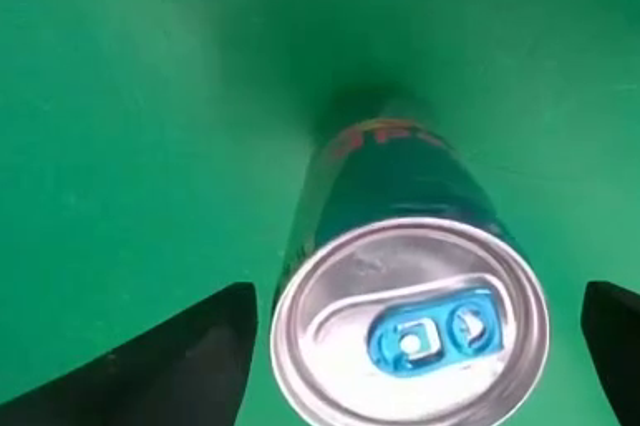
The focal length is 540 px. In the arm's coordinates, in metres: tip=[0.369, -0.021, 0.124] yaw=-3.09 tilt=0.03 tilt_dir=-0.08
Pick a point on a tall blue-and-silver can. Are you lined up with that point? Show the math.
Tall blue-and-silver can: pixel (410, 338)
Spot straight below the gripper: (433, 308)
Error right in the picture: about -0.004 m
Error up in the picture: about 0.000 m
Picture right, in the arm's axes = (cos(yaw), sin(yaw)) = (cos(-3.09), sin(-3.09)) = (-0.999, -0.052)
Picture up, in the arm's axes = (-sin(yaw), cos(yaw)) = (0.052, -0.999)
Move = error right * picture right + error up * picture up = -0.004 * (-0.999, -0.052) + 0.000 * (0.052, -0.999) = (0.004, 0.000) m
Target = tip + move = (0.369, -0.021) + (0.004, 0.000) = (0.373, -0.021) m
Distance to move = sqrt(0.004^2 + 0.000^2) = 0.004 m
Lined up (within 0.02 m)? 0.004 < 0.02, so yes
